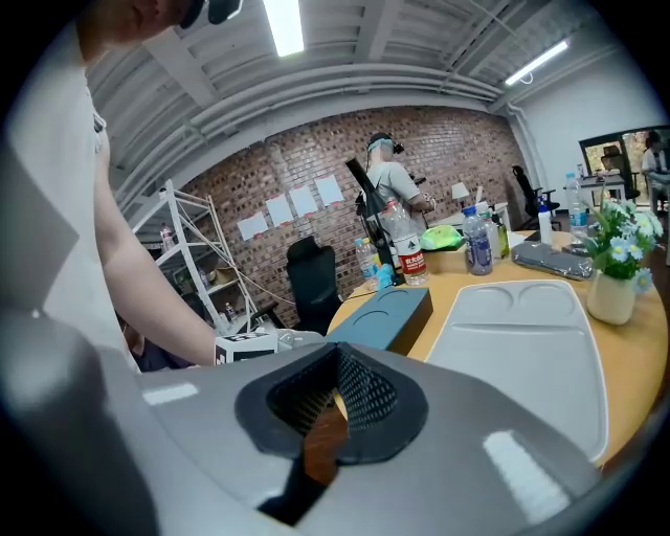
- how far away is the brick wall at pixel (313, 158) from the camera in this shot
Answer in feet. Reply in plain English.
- Seen from the camera, the brick wall at pixel (313, 158) lies at a depth of 4.8 ft.
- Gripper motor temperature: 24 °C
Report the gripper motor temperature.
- The gripper motor temperature is 24 °C.
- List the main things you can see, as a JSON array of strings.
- ["table", "tray", "plastic bottles", "blue-grey box", "flowers in a white pot", "office chairs", "white shelf", "sheets of paper", "brick wall", "ceiling lights", "people"]
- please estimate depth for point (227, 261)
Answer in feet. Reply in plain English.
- The estimated depth of point (227, 261) from the camera is 4.6 ft.
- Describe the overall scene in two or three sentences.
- This is a fisheye view of an indoor workspace with a brick wall, exposed ceiling pipes and bright strip lights. A wooden table holds bottles, a pale tray, a blue-grey box and a vase of flowers. One person stands close by on the left, and others are further back in the room.
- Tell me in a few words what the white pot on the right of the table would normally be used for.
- Holding flowers or a plant.
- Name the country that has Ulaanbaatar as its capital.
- Ulaanbaatar is the capital of Mongolia.
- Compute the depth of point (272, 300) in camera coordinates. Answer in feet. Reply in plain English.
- Relative to the camera, point (272, 300) sits at a depth of 5.4 ft.
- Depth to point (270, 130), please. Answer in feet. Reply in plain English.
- In this image, the depth of point (270, 130) is roughly 4.4 ft.
